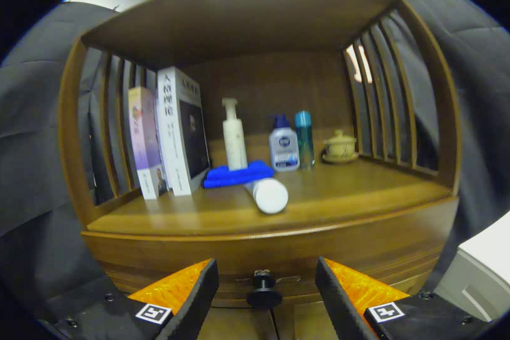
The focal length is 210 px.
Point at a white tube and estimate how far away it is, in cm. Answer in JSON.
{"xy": [267, 193], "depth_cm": 22.3}
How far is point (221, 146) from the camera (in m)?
0.517
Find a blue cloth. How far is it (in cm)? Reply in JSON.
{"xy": [237, 175], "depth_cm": 38.4}
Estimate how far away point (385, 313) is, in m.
0.060
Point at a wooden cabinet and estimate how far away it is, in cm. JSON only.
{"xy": [265, 242], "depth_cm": 19.6}
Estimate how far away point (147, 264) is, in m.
0.204
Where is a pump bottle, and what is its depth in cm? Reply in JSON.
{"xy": [234, 136], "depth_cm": 41.8}
